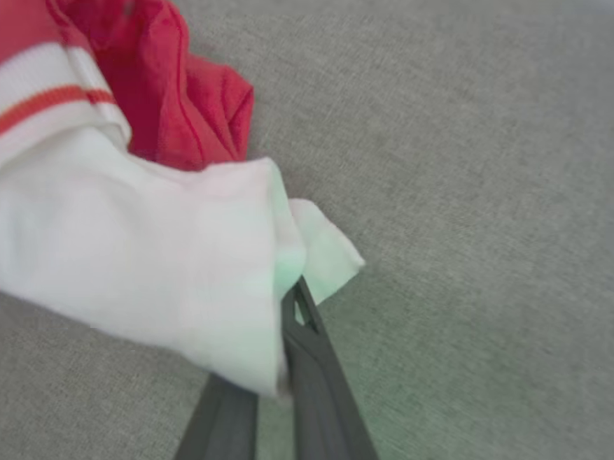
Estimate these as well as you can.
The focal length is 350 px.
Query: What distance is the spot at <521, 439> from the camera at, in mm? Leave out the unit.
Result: 140
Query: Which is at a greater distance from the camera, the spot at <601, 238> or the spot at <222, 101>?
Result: spot at <601, 238>
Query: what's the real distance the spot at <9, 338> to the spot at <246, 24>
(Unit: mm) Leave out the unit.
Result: 169
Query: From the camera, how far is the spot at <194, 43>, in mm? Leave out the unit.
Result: 154
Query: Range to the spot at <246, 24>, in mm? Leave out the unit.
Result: 160
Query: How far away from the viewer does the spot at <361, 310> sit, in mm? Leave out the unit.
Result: 140
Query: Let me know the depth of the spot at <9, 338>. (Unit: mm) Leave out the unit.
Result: 123
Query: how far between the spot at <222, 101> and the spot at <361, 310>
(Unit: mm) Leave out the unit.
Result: 97
